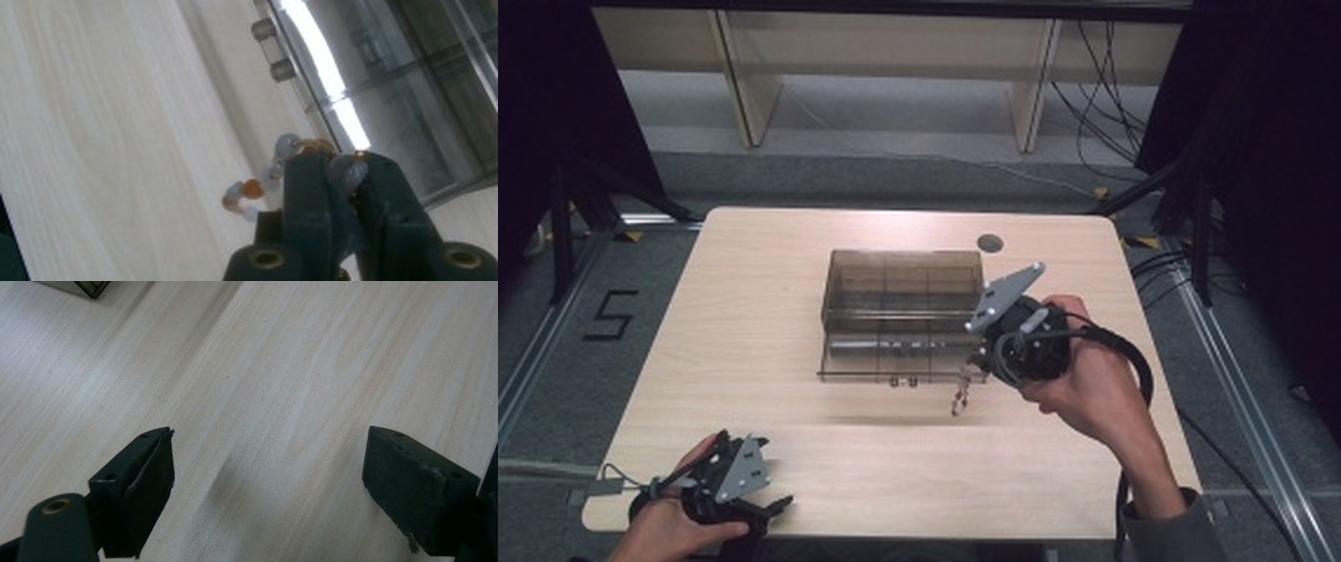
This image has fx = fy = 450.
Input: Tell me how far into the scene the surface at column 76, row 31 sits, measured from the camera. (Unit: centimetres) Roughly is fine.
Output: 32cm.
Input: The surface at column 129, row 210 from the surface at column 111, row 1, distance, in centimetres? Roughly is fine.
Output: 15cm.
Input: Tell me how far into the scene the surface at column 219, row 66 sits, measured from the camera. (Unit: centimetres) Roughly is fine.
Output: 32cm.
Input: What distance is the surface at column 111, row 1 from the camera at, in centimetres? Roughly is fine.
Output: 33cm.
Input: How distant is the surface at column 104, row 204 from the surface at column 219, row 66, in centimetres? Roughly is fine.
Output: 12cm.
